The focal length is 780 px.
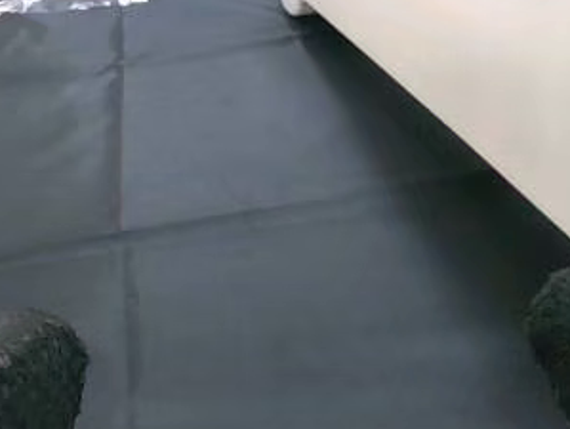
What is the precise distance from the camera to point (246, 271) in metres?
0.31

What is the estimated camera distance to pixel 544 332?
9.8 cm

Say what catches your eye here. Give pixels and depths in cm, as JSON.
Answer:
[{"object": "tabletop", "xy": [281, 262], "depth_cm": 31.4}]

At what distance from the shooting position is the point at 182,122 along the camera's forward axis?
16.76 inches

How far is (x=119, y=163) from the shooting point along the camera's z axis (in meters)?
0.40

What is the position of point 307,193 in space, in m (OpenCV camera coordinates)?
(0.010, -0.009, 0.355)

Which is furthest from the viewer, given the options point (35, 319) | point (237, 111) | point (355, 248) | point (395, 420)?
point (237, 111)

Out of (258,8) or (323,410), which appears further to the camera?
(258,8)

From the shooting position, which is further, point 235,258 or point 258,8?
point 258,8

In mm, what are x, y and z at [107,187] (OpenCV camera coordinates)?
(-86, -13, 377)

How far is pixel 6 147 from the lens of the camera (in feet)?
1.39

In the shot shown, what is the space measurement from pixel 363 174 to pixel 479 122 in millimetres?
59

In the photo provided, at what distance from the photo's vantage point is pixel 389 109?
1.358 ft

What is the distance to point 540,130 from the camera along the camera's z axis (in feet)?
0.95

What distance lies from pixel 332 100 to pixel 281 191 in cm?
9.4

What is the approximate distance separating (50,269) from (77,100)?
6.59 inches

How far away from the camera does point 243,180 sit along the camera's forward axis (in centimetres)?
37.0

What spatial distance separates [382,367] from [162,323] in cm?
8.5
